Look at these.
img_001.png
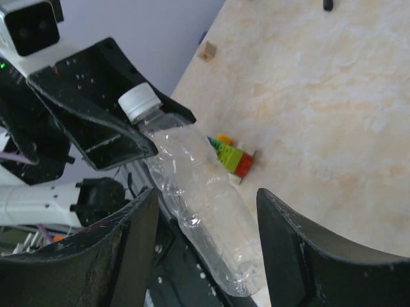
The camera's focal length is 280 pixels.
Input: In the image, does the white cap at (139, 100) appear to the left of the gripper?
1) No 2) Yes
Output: 2)
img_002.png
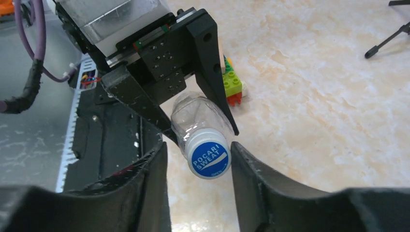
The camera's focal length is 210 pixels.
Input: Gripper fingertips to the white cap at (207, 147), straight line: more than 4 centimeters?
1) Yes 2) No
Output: 2)
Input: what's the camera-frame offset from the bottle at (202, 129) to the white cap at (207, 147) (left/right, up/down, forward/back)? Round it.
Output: right 0 centimeters, down 1 centimeter, back 2 centimeters
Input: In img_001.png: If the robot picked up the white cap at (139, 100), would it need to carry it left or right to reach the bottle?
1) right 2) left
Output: 1)
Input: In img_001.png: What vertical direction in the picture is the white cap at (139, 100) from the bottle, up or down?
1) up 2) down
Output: 1)
